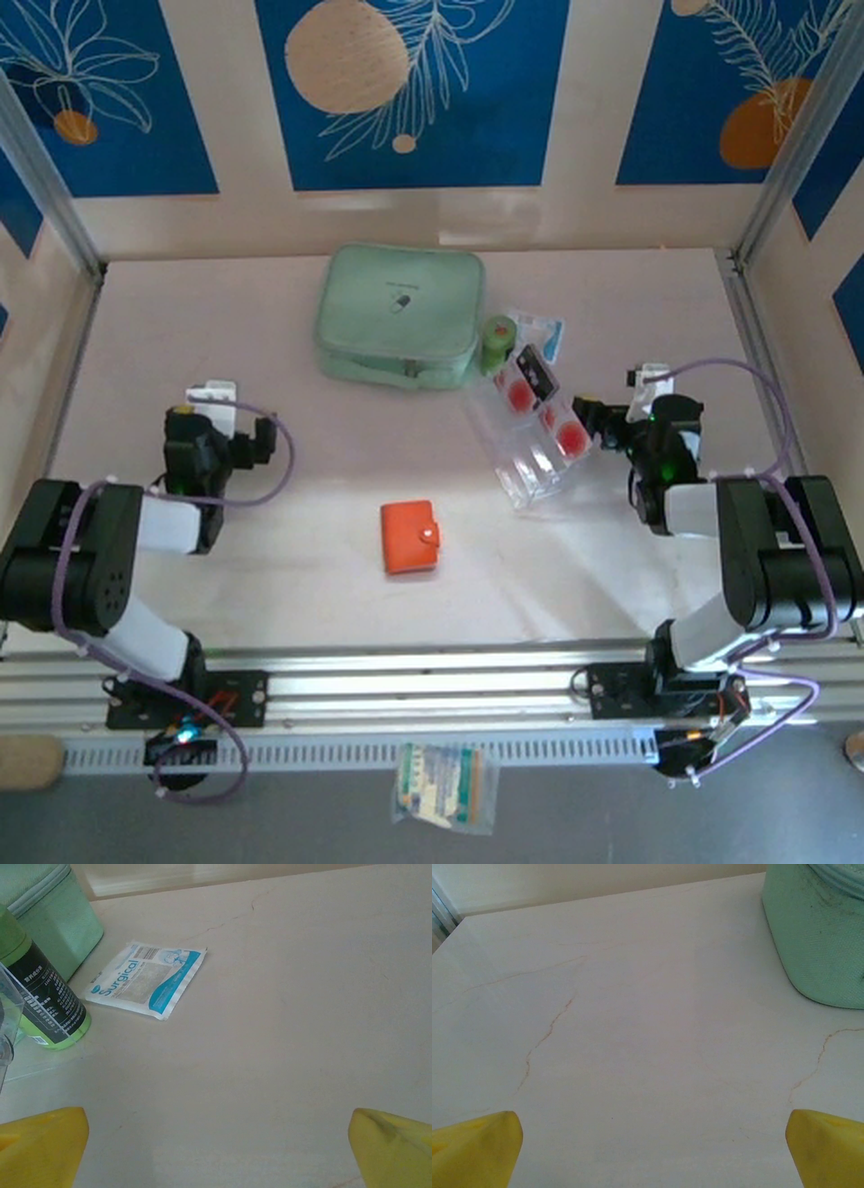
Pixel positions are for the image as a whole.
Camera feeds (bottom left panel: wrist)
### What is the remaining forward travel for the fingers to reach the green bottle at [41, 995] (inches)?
about 4.3 inches

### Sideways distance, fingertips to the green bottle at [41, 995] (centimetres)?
12.8 centimetres to the left

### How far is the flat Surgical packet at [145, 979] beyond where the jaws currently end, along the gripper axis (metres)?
about 0.184 metres

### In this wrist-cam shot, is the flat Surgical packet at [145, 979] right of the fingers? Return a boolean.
false

